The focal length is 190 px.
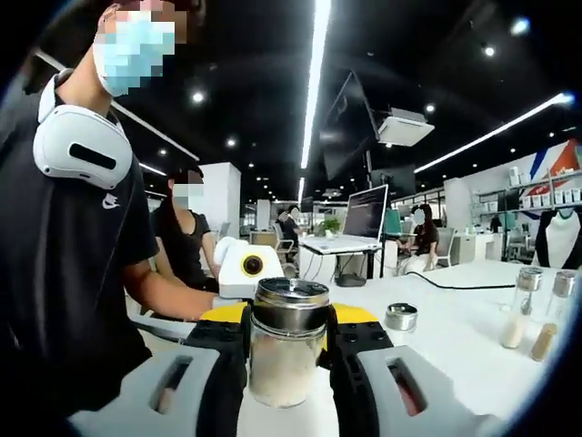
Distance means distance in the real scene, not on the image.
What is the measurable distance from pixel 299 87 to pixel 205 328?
3.078 meters

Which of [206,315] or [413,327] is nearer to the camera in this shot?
[206,315]

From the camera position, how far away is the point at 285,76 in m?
2.161

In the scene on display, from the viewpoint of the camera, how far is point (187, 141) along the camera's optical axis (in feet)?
12.606

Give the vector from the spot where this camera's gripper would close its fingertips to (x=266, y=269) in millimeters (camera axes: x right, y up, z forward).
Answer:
(-35, 0, 77)

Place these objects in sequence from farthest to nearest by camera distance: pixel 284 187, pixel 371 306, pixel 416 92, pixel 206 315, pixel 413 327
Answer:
pixel 284 187
pixel 416 92
pixel 371 306
pixel 413 327
pixel 206 315

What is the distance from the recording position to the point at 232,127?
3.538m

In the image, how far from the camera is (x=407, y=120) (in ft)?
7.384

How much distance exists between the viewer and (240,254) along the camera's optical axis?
20.1 cm

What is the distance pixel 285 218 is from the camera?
12.061 feet

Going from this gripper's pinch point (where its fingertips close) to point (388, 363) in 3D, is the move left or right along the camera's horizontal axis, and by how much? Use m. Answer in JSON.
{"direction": "right", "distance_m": 0.025}

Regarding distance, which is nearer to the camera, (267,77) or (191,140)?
(267,77)

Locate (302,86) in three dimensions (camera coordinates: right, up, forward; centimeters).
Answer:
(19.8, 195.7, 235.3)

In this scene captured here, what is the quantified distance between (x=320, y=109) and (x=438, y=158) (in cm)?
311.1

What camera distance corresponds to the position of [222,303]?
0.607ft

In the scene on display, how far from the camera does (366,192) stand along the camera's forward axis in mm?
850

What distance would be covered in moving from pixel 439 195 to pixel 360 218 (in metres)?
5.591

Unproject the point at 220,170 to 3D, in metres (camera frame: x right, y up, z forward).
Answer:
(-1.904, 1.327, 5.005)

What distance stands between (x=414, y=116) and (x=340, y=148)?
253.5cm

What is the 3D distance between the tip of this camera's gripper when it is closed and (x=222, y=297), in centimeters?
11.1

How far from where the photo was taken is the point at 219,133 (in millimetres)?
3685

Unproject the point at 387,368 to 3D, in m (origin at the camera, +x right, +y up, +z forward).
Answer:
(0.034, -0.052, 0.045)

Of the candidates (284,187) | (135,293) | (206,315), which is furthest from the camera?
(284,187)

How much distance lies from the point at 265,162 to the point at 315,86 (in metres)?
3.646

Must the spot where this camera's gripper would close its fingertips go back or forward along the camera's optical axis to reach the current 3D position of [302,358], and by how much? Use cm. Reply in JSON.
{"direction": "back", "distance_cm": 3.7}

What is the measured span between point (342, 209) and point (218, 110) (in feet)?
15.647

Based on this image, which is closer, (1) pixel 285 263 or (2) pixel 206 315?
(2) pixel 206 315
